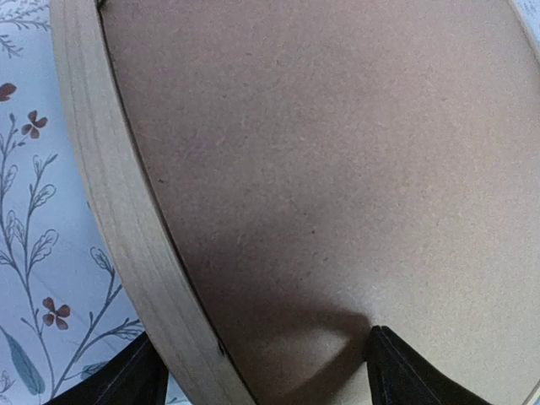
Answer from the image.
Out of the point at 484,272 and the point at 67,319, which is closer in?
the point at 67,319
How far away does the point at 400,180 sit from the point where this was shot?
10.1 cm
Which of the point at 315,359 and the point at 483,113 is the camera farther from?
the point at 483,113
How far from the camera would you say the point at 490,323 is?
11.5 cm
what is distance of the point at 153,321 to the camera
7.2 cm
